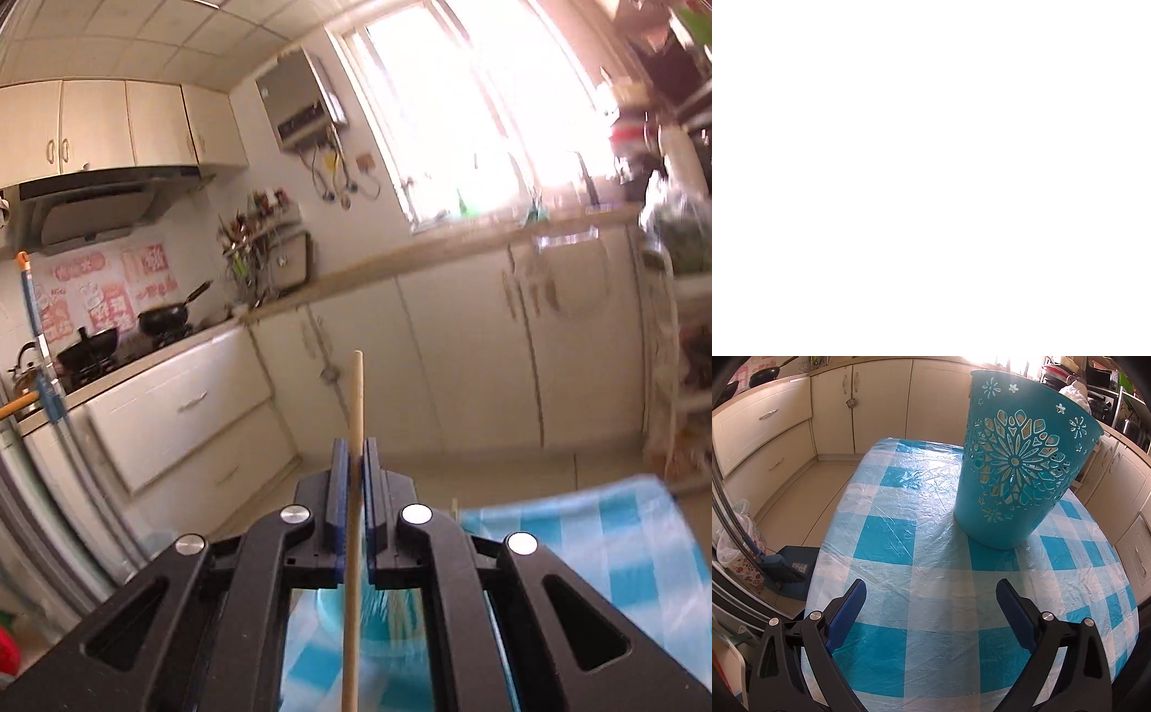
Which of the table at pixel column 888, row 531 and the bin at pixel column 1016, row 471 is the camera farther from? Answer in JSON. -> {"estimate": "table"}
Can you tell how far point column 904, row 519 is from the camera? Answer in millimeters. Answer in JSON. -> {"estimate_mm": 179}
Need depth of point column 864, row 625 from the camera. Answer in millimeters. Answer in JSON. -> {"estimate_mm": 105}
